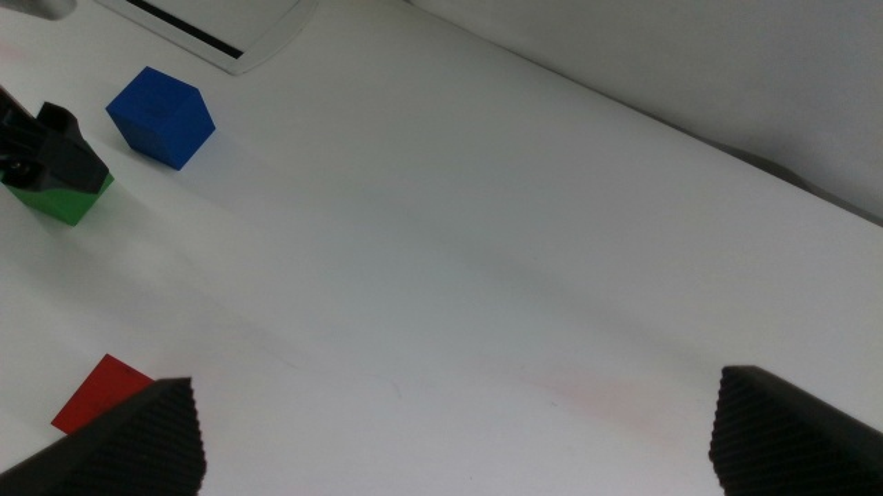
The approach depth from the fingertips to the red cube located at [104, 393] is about 23.7 cm.
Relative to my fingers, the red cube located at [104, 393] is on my left.
